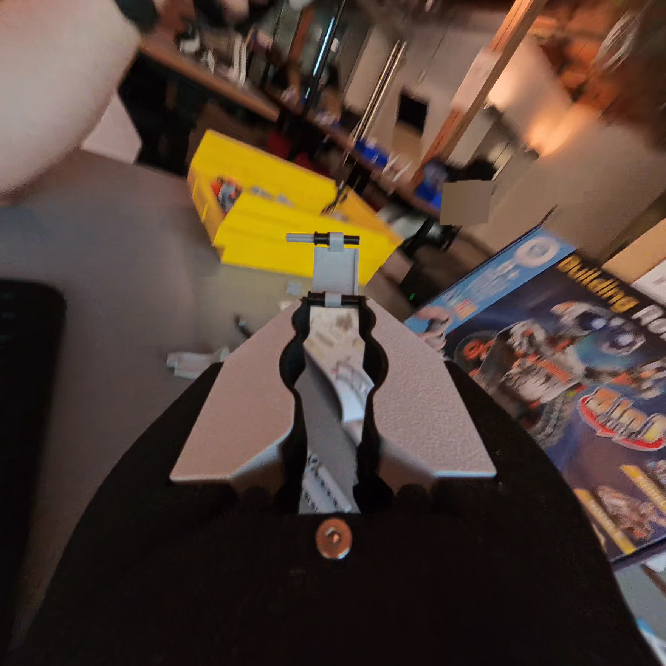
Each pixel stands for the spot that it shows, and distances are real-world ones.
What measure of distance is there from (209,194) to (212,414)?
1.397 ft

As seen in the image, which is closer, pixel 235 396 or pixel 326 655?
pixel 326 655

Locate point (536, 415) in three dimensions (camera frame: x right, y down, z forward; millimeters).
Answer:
(208, 84, 308)

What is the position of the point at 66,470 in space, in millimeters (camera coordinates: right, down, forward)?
(-149, 77, 176)

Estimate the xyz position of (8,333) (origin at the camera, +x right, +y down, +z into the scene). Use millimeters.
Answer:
(-203, 0, 196)

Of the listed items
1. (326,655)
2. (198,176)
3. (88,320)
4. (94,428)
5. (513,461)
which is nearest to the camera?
(326,655)

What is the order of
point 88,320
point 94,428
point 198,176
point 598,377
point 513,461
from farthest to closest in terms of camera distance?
point 198,176, point 598,377, point 88,320, point 94,428, point 513,461

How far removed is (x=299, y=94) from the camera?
12.663ft

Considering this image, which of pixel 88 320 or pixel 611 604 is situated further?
pixel 88 320

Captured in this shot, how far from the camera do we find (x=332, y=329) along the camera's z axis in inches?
15.72

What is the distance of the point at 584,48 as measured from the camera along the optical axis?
4.20 m

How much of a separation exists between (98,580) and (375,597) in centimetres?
4.4

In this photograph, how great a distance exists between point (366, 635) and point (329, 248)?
0.476ft

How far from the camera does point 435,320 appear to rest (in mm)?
422

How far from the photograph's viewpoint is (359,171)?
2.78 metres

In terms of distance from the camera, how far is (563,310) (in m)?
0.34

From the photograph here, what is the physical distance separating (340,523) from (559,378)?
349 mm

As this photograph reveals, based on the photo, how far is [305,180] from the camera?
1.872 ft

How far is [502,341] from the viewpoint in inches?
14.17

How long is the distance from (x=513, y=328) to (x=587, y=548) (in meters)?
0.36

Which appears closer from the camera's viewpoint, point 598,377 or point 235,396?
point 235,396

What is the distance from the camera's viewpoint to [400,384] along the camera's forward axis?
0.09 metres

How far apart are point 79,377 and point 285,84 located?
5540mm
